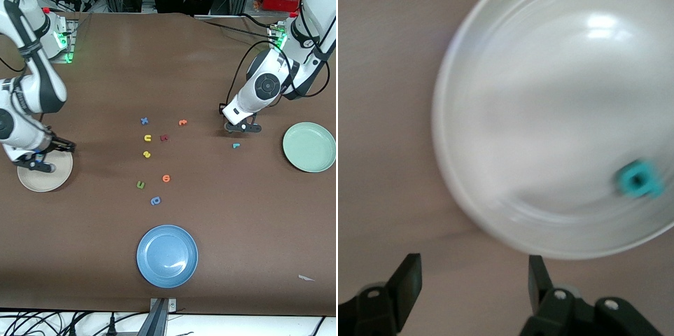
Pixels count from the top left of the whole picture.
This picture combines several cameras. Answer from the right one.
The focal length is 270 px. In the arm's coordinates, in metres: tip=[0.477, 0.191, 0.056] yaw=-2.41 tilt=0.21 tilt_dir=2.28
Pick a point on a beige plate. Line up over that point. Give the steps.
Beige plate: pixel (453, 157)
Going straight down, the gripper lands at: (480, 218)
Offset right in the picture: about -0.017 m
Offset up in the picture: about 0.058 m
Picture right, in the arm's axes = (cos(yaw), sin(yaw)) = (cos(-2.41), sin(-2.41)) = (-0.744, -0.668)
Picture up, in the arm's axes = (-sin(yaw), cos(yaw)) = (0.668, -0.744)
Move = offset right * picture right + offset up * picture up = -0.017 * (-0.744, -0.668) + 0.058 * (0.668, -0.744) = (0.051, -0.032) m
New position = tip + move = (0.477, 0.191) + (0.051, -0.032) = (0.528, 0.159) m
Length of the move = sqrt(0.051^2 + (-0.032)^2) = 0.060 m
Lined up to begin with (within 0.02 m)? 0.060 >= 0.02, so no
